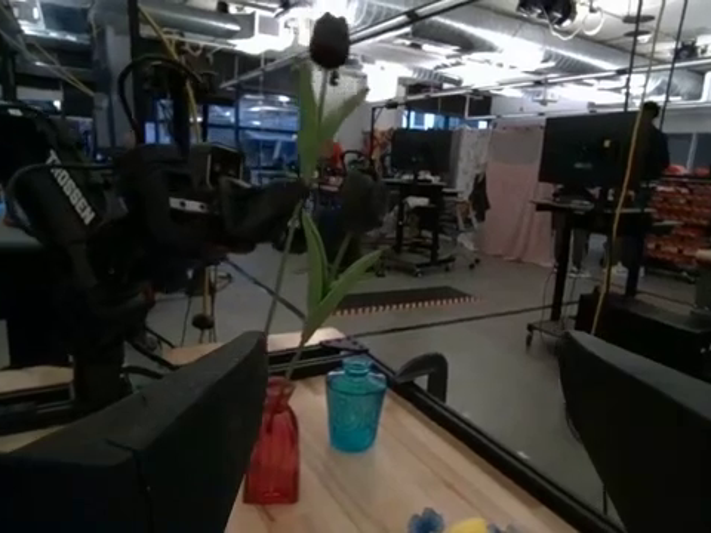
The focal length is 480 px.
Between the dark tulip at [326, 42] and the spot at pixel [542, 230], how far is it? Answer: 5.24 metres
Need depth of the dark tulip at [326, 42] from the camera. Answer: 0.42 metres
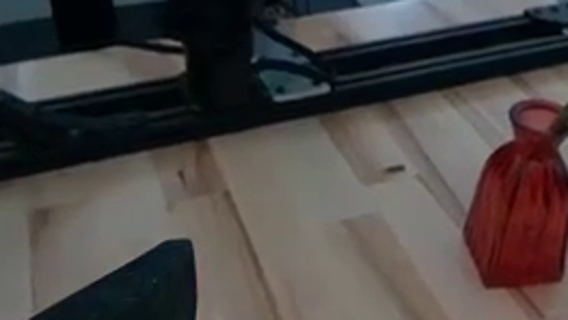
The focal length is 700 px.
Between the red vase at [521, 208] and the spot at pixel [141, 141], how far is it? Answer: 0.29 metres
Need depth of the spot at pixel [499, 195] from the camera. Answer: 0.41 metres
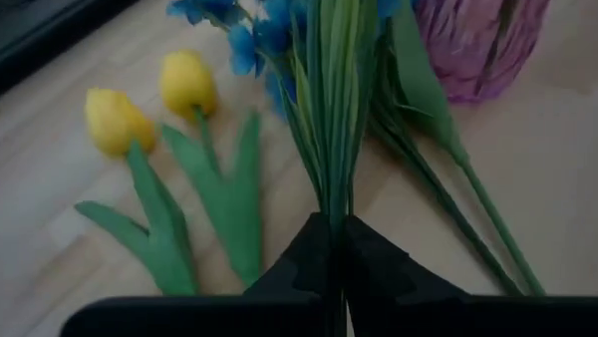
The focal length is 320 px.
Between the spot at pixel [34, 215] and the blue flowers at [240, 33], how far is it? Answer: 0.16 metres
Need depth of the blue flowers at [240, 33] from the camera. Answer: 0.15 metres
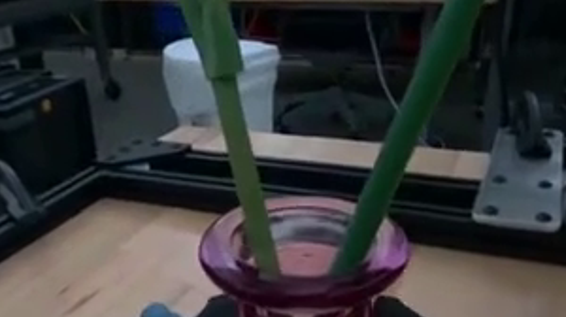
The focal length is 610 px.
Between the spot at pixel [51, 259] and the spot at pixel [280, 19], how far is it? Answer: 2.75 metres
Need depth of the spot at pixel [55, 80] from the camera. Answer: 2.28 metres
